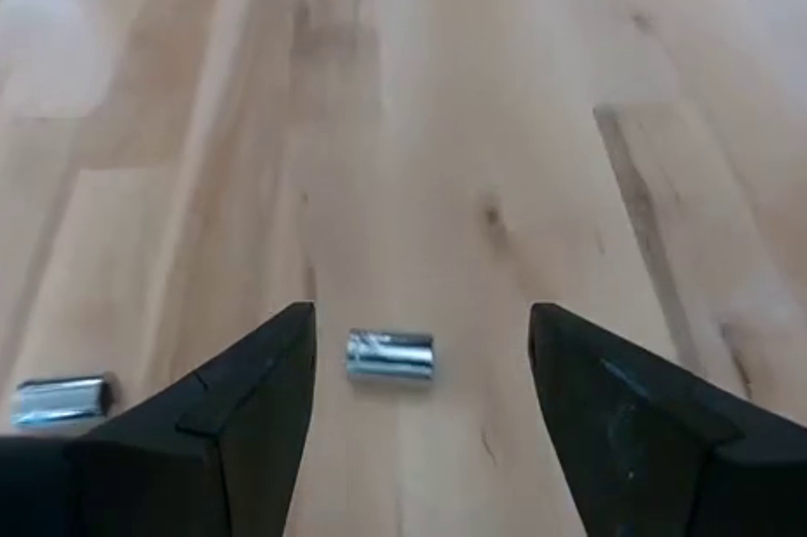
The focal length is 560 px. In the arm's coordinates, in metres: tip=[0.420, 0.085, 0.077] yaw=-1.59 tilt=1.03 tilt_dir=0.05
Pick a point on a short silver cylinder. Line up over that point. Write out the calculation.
Short silver cylinder: pixel (387, 354)
Where the gripper would land: (433, 443)
Gap right in the image ≈ -0.012 m
Gap up in the image ≈ 0.023 m
Image right, in the arm's axes = (cos(yaw), sin(yaw)) = (cos(-1.59), sin(-1.59)) = (-0.019, -1.000)
Image up, in the arm's axes = (-sin(yaw), cos(yaw)) = (1.000, -0.019)
Move = gap right * image right + gap up * image up = -0.012 * (-0.019, -1.000) + 0.023 * (1.000, -0.019) = (0.023, 0.012) m
New position = tip + move = (0.420, 0.085) + (0.023, 0.012) = (0.443, 0.097) m
Length of the move = sqrt(0.023^2 + 0.012^2) = 0.026 m
Already lined up (within 0.02 m)? 0.026 >= 0.02, so no
